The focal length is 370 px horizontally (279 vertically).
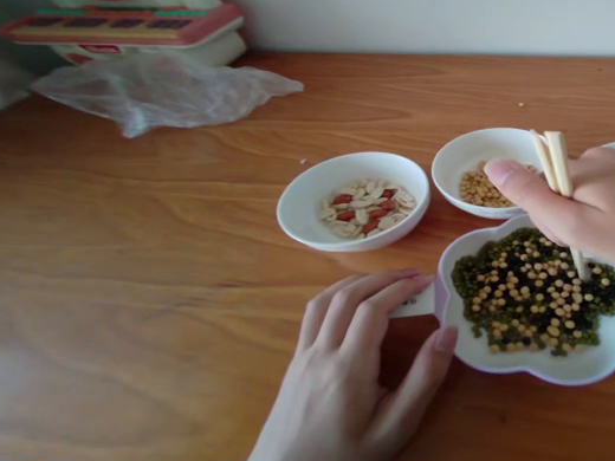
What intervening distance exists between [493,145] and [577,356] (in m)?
0.217

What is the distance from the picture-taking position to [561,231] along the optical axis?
0.135 m

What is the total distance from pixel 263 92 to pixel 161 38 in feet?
0.465

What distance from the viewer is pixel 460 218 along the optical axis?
341 millimetres

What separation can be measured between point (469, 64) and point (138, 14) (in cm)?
44.3

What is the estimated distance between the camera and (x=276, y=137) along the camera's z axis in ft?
1.600

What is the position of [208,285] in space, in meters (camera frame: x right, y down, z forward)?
(-0.070, 0.054, 0.400)

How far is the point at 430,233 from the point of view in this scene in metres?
0.336

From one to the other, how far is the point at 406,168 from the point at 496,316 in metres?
0.170

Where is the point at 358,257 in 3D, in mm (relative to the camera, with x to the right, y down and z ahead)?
(40, 32, 352)

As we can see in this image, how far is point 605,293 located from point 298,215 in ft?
0.835

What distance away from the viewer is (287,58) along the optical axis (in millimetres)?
603

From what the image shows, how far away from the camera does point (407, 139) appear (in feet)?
1.343

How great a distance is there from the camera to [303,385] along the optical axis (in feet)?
0.841

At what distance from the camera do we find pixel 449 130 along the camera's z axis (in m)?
0.392

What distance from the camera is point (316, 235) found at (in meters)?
0.352

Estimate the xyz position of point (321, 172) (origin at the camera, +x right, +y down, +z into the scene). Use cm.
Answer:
(0.7, -6.4, 34.9)
